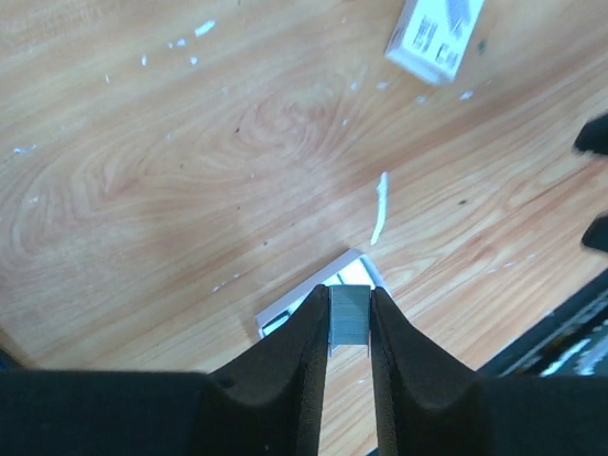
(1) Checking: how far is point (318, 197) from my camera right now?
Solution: roughly 8.4in
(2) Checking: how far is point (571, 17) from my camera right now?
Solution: roughly 9.6in
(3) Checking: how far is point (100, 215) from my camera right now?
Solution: roughly 7.4in
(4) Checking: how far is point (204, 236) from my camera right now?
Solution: roughly 7.9in
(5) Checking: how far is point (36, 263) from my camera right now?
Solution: roughly 7.2in
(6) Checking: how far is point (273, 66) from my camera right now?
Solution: roughly 7.9in
